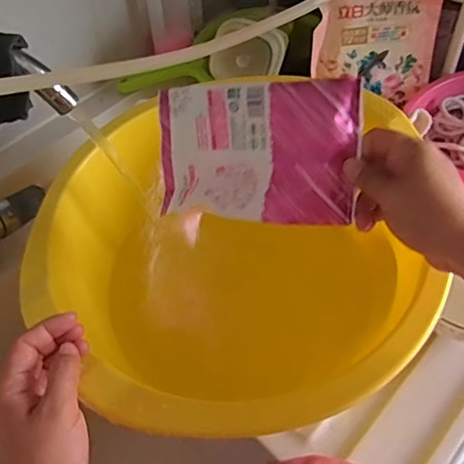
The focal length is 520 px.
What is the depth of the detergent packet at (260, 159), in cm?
44.4
